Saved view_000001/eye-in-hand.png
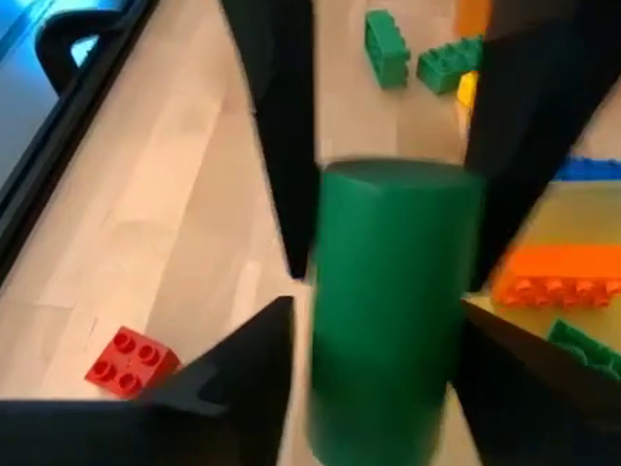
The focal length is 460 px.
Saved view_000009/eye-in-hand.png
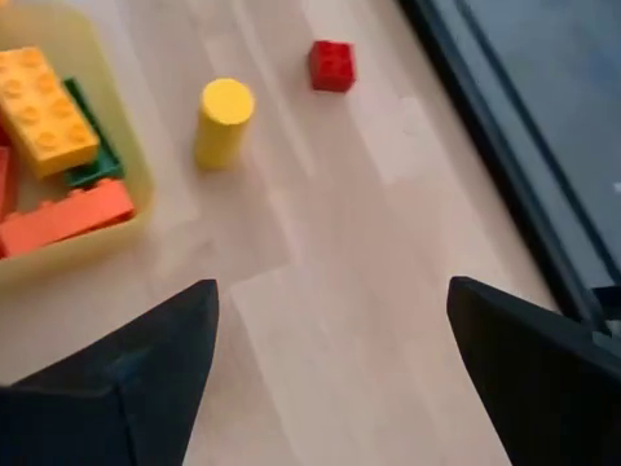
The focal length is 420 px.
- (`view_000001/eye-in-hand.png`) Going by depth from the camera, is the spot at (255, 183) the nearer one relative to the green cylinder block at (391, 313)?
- Nope
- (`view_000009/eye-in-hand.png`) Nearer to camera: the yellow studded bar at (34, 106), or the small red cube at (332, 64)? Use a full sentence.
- Measured from the camera, the closer of the yellow studded bar at (34, 106) and the small red cube at (332, 64) is the yellow studded bar.
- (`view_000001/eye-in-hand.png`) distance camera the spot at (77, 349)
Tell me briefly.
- The spot at (77, 349) lies at roughly 0.259m from the camera.
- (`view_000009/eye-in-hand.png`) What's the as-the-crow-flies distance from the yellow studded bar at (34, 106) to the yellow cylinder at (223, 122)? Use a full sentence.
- A straight line from the yellow studded bar at (34, 106) to the yellow cylinder at (223, 122) would be 0.095m long.
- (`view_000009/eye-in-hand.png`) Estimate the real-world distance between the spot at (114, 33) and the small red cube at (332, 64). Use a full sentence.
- The Euclidean distance from the spot at (114, 33) to the small red cube at (332, 64) measures 0.157m.
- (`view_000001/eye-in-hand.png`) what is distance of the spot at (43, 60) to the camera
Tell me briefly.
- The depth at the spot at (43, 60) is 0.394m.
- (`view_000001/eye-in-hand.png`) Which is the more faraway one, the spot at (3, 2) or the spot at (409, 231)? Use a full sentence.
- Of the spot at (3, 2) and the spot at (409, 231), the more remote from the camera is the spot at (3, 2).
